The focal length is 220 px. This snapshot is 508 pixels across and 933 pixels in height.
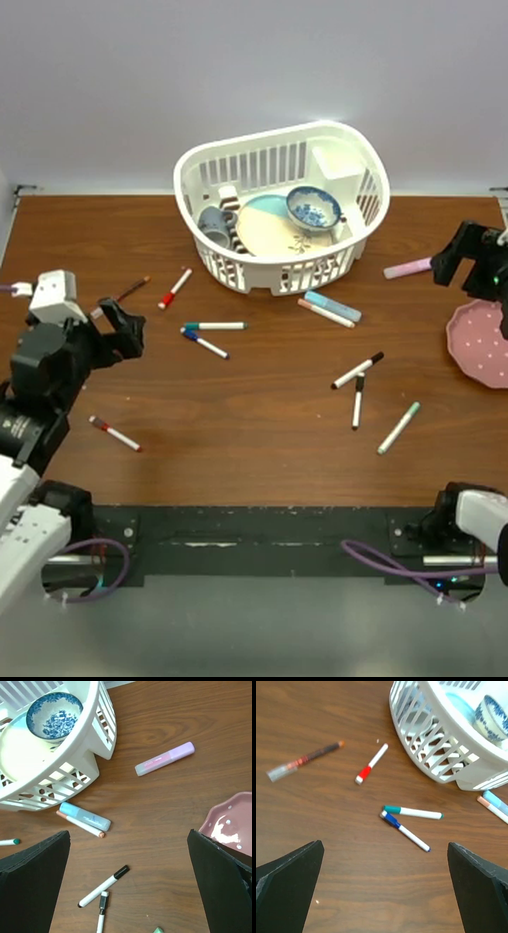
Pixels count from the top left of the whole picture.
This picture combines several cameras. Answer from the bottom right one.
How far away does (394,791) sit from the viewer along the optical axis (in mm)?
410

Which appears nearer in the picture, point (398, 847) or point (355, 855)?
point (355, 855)

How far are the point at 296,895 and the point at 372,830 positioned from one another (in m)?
0.258

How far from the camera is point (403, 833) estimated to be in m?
0.383

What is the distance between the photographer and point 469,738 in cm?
30.3

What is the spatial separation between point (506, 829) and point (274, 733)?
508mm

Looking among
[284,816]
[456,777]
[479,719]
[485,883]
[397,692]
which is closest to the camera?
[485,883]

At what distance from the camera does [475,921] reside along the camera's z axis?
0.094 m

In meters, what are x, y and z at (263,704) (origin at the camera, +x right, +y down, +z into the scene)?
(-0.201, -0.174, 0.382)

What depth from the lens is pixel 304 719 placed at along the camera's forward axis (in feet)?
1.308

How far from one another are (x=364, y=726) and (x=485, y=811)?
32.3cm

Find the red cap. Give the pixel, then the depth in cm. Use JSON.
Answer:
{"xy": [363, 774], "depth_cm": 38.6}

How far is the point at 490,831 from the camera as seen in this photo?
459 millimetres

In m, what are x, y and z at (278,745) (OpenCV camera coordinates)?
(-0.168, -0.101, 0.365)

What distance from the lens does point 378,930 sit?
314mm

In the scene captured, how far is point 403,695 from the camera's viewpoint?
0.422 metres

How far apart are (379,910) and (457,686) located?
1.820 ft
